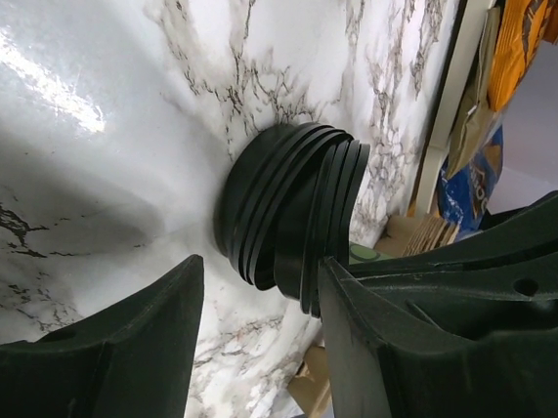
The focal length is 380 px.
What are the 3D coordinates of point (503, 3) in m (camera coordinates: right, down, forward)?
(0.226, -0.207, 0.386)

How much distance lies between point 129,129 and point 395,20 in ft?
0.72

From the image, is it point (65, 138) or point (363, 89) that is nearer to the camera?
point (65, 138)

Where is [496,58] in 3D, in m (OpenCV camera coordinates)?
(0.233, -0.161, 0.410)

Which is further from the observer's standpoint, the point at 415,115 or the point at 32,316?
the point at 415,115

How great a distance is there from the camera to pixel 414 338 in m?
0.07

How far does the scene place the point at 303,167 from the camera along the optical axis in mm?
169

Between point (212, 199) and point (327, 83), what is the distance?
101 millimetres

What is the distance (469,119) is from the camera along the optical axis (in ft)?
1.46

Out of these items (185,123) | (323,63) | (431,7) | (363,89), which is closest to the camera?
(185,123)

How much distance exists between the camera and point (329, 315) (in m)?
0.11

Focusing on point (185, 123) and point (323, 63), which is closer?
point (185, 123)

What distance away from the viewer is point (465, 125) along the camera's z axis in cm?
45.0

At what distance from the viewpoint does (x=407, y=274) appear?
16.0cm

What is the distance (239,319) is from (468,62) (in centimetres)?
36.5

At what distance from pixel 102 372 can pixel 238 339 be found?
0.22 meters

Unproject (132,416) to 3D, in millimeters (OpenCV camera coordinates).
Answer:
(-29, 41, 74)

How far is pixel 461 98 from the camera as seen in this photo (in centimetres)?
44.7

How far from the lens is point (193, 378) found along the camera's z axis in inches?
9.18

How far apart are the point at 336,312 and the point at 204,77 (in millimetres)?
95

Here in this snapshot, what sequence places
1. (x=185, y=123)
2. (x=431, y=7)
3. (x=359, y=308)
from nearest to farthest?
(x=359, y=308) → (x=185, y=123) → (x=431, y=7)

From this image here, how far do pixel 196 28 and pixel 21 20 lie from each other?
0.06 metres

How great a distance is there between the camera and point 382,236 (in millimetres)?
546
